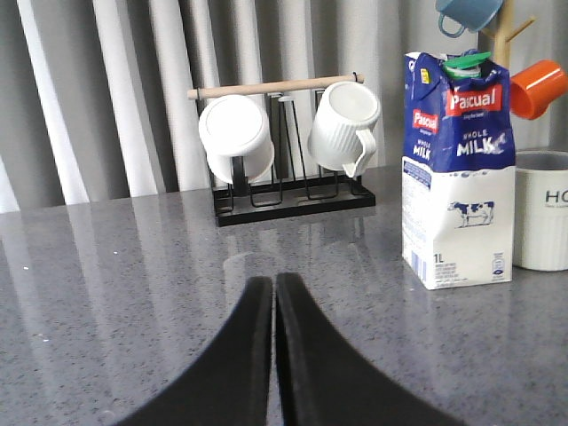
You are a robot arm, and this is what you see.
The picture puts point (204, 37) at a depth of 27 inches.
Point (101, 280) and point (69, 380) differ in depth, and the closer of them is point (69, 380).
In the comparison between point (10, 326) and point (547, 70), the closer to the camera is point (10, 326).
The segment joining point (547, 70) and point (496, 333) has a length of 20 inches.
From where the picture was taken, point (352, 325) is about 14 inches away.
